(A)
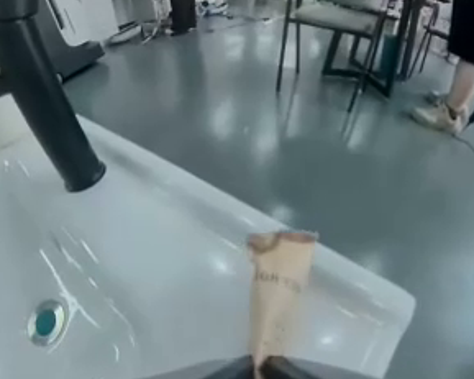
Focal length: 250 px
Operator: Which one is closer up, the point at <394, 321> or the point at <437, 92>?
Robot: The point at <394, 321> is closer to the camera.
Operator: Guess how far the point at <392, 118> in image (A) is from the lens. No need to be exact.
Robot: The point at <392, 118> in image (A) sits about 1218 millimeters away.
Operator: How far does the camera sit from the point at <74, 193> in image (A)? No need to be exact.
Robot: Looks like 235 millimeters.
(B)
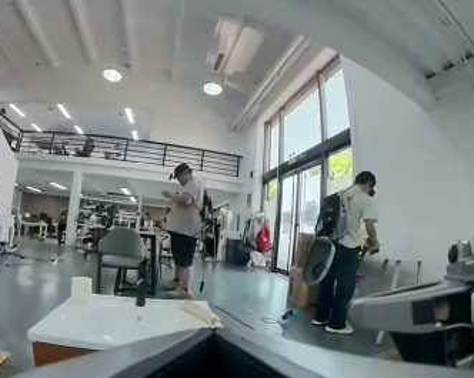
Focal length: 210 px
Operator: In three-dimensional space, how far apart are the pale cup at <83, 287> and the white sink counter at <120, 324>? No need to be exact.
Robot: That's roughly 250 millimeters.
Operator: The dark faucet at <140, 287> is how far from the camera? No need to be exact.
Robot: Close to 767 millimeters.
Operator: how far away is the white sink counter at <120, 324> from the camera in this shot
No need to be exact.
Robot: Approximately 564 millimeters.
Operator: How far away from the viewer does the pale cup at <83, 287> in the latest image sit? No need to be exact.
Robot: Its depth is about 662 millimeters.
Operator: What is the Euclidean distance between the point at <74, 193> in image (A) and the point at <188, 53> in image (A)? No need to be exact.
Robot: Around 2266 millimeters, point to point.
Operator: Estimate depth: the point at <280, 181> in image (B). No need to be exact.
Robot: That's 5541 millimeters.
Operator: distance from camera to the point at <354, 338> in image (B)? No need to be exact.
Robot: About 1621 millimeters.
